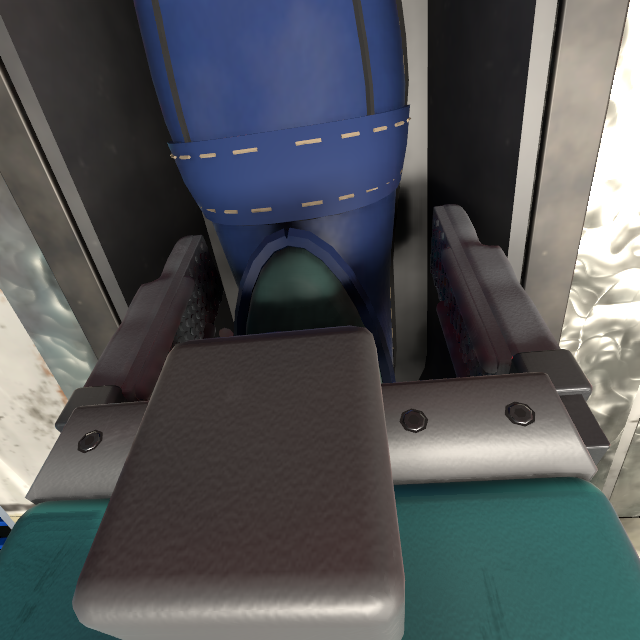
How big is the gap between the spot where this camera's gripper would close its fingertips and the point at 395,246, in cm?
5.2

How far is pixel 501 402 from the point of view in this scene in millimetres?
68

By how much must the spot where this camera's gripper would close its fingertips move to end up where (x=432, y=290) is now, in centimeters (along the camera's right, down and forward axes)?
(5.7, 1.3, 4.0)

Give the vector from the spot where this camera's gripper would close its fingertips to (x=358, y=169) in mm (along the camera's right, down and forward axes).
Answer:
(11, -16, -43)

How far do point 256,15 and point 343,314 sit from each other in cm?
8.5

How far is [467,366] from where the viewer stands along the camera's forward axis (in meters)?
0.112

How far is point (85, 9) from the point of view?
12.5 centimetres

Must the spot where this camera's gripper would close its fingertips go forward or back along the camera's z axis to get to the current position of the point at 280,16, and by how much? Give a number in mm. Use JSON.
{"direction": "back", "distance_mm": 49}

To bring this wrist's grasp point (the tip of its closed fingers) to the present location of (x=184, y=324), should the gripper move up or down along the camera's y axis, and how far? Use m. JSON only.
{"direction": "down", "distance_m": 0.029}

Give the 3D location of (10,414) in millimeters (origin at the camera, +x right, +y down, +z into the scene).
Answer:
(-144, 44, 181)

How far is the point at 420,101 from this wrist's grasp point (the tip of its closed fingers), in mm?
75

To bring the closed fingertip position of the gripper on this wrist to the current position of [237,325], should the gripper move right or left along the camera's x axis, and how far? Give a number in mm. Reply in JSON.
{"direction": "left", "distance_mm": 26}

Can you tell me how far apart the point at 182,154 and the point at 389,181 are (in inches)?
2.56

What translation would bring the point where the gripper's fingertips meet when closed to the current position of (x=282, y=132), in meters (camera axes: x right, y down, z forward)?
(-0.010, -0.026, -0.045)

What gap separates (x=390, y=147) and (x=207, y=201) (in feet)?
0.191

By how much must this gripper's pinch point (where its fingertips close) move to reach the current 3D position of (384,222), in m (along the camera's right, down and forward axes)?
(0.022, -0.005, -0.027)

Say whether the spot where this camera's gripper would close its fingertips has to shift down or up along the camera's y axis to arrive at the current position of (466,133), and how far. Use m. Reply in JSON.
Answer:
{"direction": "up", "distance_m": 0.038}

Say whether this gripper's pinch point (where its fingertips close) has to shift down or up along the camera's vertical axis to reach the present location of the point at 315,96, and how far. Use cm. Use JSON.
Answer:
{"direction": "up", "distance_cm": 3.6}

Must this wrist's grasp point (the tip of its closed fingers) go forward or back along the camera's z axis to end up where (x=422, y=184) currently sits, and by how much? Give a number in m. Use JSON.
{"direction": "forward", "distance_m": 0.020}

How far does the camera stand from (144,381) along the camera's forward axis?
0.325ft
